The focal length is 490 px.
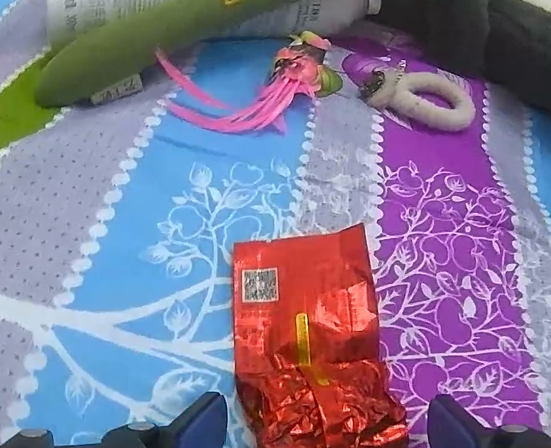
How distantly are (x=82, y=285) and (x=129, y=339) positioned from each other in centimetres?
3.0

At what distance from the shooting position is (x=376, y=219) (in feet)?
0.758

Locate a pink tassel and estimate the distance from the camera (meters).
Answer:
[263,100], 0.265 meters

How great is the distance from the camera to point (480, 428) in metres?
0.103

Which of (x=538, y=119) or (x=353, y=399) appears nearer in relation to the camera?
(x=353, y=399)

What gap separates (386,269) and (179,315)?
0.093 meters

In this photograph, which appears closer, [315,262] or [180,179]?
[315,262]

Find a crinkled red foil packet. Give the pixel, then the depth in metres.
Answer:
(305, 350), 0.174 metres

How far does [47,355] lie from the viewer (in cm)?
15.5

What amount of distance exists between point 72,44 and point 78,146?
76 millimetres

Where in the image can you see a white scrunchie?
(433, 97)

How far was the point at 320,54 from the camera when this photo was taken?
0.285 metres

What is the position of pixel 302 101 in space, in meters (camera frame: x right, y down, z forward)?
(0.015, -0.073, 0.284)

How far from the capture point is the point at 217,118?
10.21 inches

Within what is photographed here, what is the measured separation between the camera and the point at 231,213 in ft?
0.717

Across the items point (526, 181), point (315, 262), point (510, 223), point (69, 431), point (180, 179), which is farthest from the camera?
point (526, 181)

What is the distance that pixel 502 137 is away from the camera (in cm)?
31.7

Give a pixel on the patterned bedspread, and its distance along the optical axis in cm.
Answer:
(1, 285), 16.9 cm

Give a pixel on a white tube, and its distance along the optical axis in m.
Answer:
[100,2], 0.263 m

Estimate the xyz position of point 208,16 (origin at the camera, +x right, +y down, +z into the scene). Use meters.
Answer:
(-0.040, -0.119, 0.262)

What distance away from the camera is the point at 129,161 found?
222 millimetres

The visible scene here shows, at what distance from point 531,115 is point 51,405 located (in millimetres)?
362
